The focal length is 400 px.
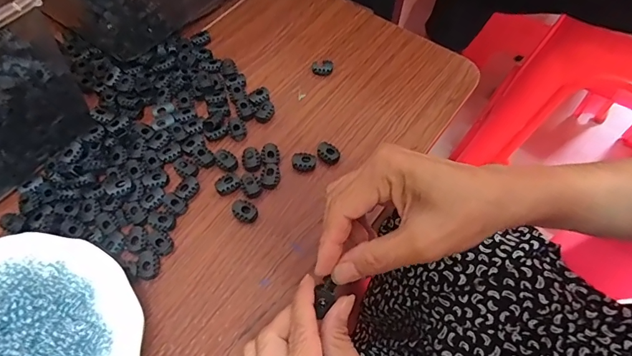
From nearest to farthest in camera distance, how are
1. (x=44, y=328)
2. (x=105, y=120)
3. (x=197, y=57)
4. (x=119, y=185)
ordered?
(x=44, y=328)
(x=119, y=185)
(x=105, y=120)
(x=197, y=57)

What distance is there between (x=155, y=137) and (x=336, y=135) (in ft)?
0.568

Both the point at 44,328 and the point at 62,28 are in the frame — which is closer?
the point at 44,328

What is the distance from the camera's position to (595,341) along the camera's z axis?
0.402m

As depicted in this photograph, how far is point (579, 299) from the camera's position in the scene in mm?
424

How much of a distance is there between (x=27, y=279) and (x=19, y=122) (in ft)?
0.415

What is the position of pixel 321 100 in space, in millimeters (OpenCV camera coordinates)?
(5, -80, 416)

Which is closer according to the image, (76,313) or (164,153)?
(76,313)

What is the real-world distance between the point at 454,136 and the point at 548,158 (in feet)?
1.024

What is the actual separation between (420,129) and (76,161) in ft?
1.049

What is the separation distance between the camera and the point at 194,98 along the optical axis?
16.06 inches

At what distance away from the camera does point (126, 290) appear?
0.297m

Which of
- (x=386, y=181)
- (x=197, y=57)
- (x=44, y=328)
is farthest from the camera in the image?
(x=197, y=57)

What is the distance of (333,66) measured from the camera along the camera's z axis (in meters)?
0.429

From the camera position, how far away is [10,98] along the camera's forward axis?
0.998ft

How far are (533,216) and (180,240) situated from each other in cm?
26.7

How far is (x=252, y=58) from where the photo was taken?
1.452ft

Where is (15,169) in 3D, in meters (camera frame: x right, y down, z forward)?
(-0.274, -0.008, 0.359)

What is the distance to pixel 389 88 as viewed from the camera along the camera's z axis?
1.392 feet

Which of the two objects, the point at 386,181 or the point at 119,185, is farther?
the point at 119,185

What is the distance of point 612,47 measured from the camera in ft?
1.872

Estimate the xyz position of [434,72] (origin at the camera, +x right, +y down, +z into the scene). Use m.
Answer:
(0.126, -0.112, 0.432)

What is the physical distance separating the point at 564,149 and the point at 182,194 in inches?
44.12
